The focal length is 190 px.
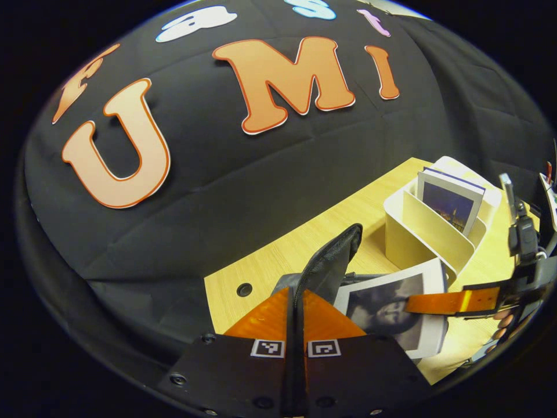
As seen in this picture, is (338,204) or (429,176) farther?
(338,204)

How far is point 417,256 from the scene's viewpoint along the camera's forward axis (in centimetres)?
29.4

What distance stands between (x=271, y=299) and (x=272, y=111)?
17.53 inches

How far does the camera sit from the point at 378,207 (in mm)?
596

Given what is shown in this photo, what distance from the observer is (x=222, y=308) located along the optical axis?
0.481 m

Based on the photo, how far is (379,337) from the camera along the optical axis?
2.24 inches

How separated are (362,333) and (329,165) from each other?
1.876 ft

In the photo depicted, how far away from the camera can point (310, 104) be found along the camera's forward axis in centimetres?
42.6

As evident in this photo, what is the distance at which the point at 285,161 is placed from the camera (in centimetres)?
49.2

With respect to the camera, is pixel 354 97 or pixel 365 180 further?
pixel 365 180

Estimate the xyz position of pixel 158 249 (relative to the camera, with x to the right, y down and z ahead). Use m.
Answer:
(-0.363, 0.134, 0.463)

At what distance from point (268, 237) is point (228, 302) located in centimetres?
28.0

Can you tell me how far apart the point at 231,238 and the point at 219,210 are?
0.123 metres

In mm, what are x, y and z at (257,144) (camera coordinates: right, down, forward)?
(-53, -180, 432)

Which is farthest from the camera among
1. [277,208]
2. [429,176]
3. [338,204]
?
[338,204]

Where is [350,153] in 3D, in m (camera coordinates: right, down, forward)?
(0.251, -0.223, 0.590)

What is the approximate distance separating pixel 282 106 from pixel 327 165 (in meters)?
0.263

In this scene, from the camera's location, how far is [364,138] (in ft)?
1.895

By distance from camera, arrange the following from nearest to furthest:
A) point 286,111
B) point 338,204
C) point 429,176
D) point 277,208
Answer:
1. point 429,176
2. point 286,111
3. point 277,208
4. point 338,204

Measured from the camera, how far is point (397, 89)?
1.623 ft

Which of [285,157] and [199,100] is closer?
[199,100]

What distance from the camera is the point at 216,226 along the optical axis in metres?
0.510

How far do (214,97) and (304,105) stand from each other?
0.236m
